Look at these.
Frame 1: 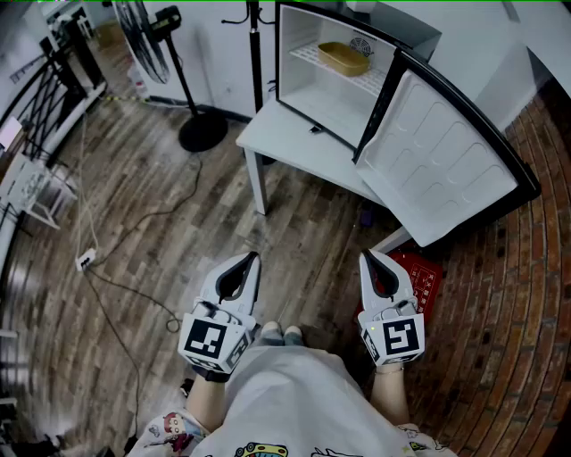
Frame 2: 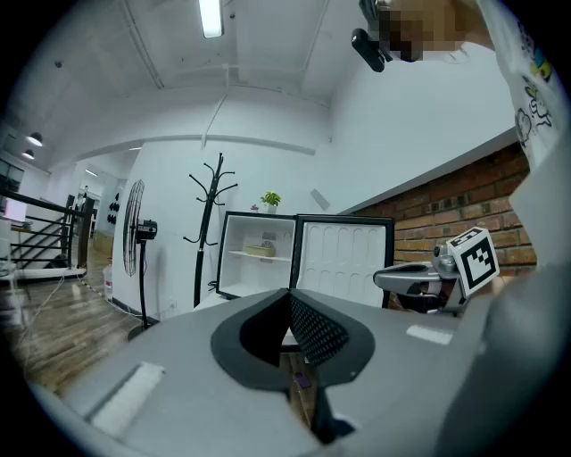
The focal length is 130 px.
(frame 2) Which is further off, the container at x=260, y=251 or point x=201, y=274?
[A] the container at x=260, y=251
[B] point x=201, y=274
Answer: [B]
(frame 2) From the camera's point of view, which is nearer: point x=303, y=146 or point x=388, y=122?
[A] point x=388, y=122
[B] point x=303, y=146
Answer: [A]
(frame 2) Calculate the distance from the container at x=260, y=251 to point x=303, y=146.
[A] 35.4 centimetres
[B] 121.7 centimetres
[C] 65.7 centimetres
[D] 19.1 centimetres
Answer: [B]
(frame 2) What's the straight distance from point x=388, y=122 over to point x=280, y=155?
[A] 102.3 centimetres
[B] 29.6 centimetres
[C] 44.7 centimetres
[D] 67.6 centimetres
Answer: [A]
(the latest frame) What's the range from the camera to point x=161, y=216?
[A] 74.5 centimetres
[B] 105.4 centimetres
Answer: [B]
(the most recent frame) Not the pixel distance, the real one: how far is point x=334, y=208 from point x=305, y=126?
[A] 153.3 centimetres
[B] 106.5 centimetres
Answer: [B]
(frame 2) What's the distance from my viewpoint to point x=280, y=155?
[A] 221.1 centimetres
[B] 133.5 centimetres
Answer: [B]
